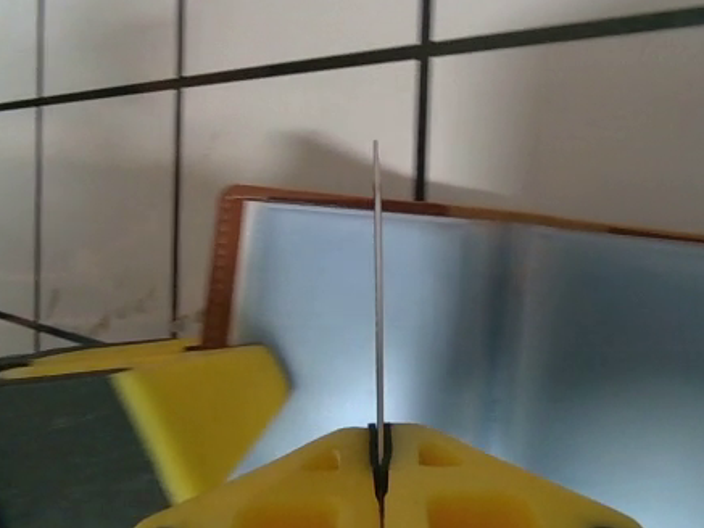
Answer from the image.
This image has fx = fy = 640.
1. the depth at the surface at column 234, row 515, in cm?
6.9
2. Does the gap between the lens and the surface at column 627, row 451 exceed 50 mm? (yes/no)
yes
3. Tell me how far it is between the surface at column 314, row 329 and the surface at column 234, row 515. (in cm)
10.1
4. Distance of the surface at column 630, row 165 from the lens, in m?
0.129
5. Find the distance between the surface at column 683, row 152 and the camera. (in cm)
12.3
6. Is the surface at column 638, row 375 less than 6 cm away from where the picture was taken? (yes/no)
no
